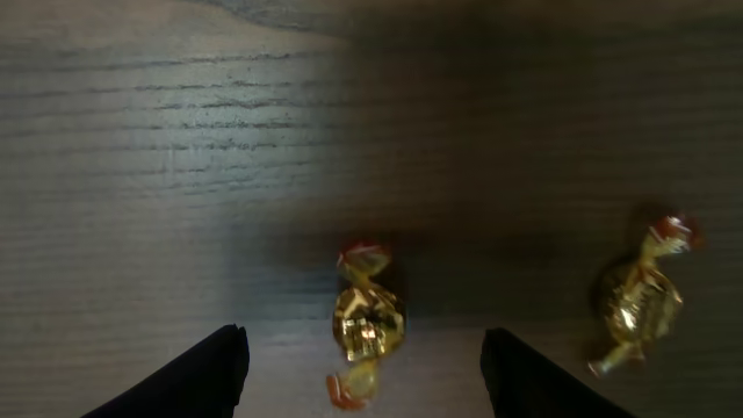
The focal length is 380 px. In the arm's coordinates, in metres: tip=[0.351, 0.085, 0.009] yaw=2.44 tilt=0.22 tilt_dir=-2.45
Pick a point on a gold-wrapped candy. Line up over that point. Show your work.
Gold-wrapped candy: at (368, 316)
Where the gripper would land: (369, 310)
Gap right in the picture ≈ 0.000 m
Gap up in the picture ≈ -0.001 m
Picture right, in the arm's axes = (cos(yaw), sin(yaw)) = (cos(2.44), sin(2.44)) = (-0.764, 0.645)
Picture up, in the arm's axes = (-sin(yaw), cos(yaw)) = (-0.645, -0.764)
Move = gap right × picture right + gap up × picture up = 0.000 × (-0.764, 0.645) + (-0.001) × (-0.645, -0.764) = (0.001, 0.001) m
Goal = tip + move = (0.351, 0.085) + (0.001, 0.001) = (0.352, 0.086) m
Distance to move = √(0.001² + 0.001²) = 0.001 m
Lined up to begin with (within 0.02 m)? 0.001 < 0.02, so yes
